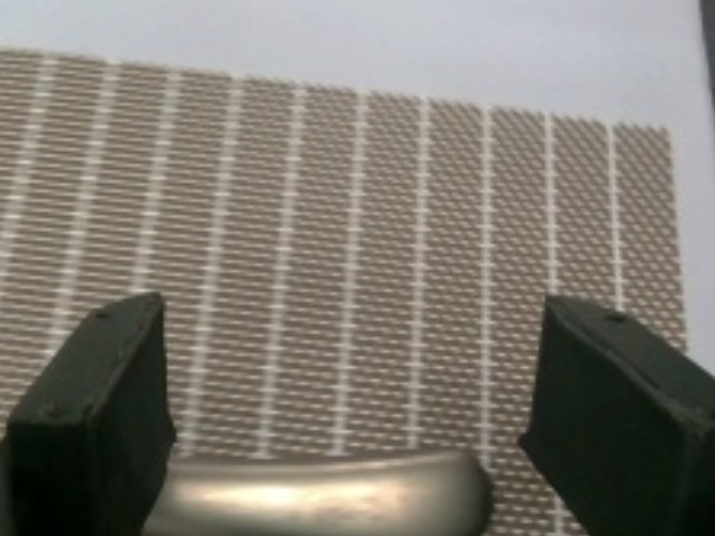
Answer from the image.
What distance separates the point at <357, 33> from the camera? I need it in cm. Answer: about 15.2 centimeters
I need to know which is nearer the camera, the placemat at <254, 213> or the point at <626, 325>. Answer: the point at <626, 325>
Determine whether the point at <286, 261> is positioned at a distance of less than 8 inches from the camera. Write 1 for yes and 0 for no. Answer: 1
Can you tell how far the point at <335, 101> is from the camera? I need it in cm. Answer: about 14.4 centimeters
